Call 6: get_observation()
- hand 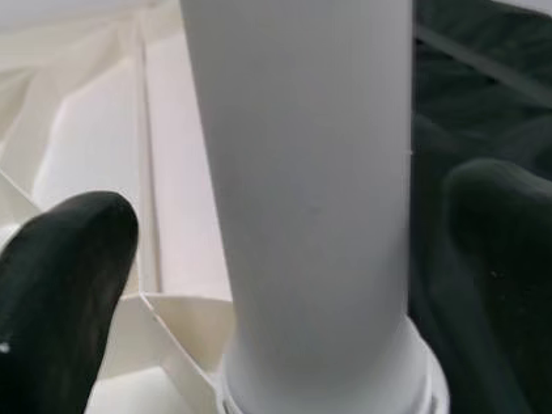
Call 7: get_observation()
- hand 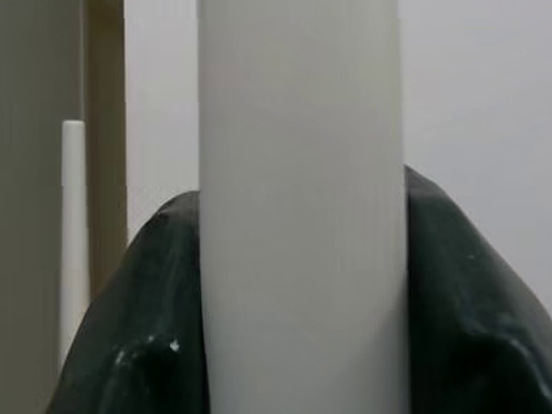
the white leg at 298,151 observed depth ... 6.1 cm.
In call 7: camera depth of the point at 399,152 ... 6.6 cm.
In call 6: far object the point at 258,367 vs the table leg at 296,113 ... The point at 258,367.
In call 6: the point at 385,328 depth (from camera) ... 8.9 cm.
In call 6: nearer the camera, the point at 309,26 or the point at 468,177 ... The point at 309,26.
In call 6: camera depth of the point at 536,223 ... 7.5 cm.
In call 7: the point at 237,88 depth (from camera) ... 6.3 cm.
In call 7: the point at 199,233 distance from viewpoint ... 6.8 cm.
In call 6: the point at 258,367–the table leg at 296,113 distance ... 4.5 cm.
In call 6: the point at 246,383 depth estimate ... 9.3 cm.
